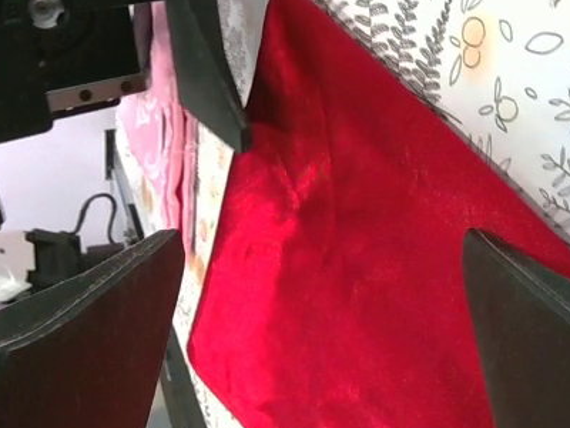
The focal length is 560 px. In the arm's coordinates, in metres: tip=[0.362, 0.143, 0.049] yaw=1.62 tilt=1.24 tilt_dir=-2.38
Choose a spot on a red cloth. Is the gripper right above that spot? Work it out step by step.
Red cloth: at (334, 341)
Spot straight below the gripper: (436, 230)
Gap right in the picture ≈ -0.065 m
Gap up in the picture ≈ -0.057 m
Picture right, in the arm's axes = (cos(yaw), sin(yaw)) = (cos(1.62), sin(1.62)) = (-0.049, 0.999)
Picture up, in the arm's axes = (-sin(yaw), cos(yaw)) = (-0.999, -0.049)
Move = gap right · picture right + gap up · picture up = -0.065 · (-0.049, 0.999) + (-0.057) · (-0.999, -0.049) = (0.060, -0.062) m
Target = tip + move = (0.362, 0.143) + (0.060, -0.062) = (0.422, 0.081) m
Length of the move = √(0.060² + (-0.062)²) = 0.086 m
Lined up (within 0.02 m)? 0.086 ≥ 0.02, so no
